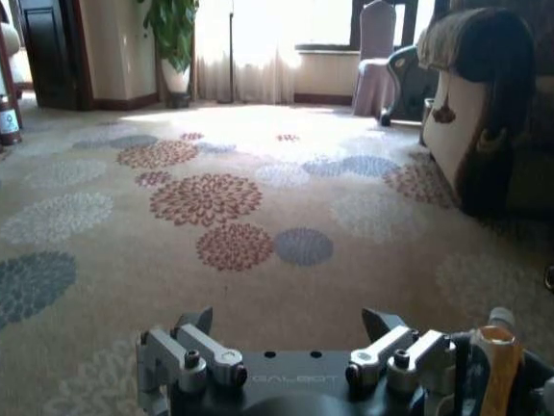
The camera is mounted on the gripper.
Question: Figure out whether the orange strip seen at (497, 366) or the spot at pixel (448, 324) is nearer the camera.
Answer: The orange strip seen at (497, 366) is nearer.

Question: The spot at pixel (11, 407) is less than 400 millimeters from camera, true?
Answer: no

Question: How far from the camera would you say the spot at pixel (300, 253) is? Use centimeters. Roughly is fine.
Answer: Roughly 119 centimeters.

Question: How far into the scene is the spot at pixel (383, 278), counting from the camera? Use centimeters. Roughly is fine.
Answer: Close to 107 centimeters.

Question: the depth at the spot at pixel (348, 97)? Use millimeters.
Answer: Roughly 3914 millimeters from the viewpoint.

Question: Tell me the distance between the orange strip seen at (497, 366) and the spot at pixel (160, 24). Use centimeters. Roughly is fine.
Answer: It's about 366 centimeters.

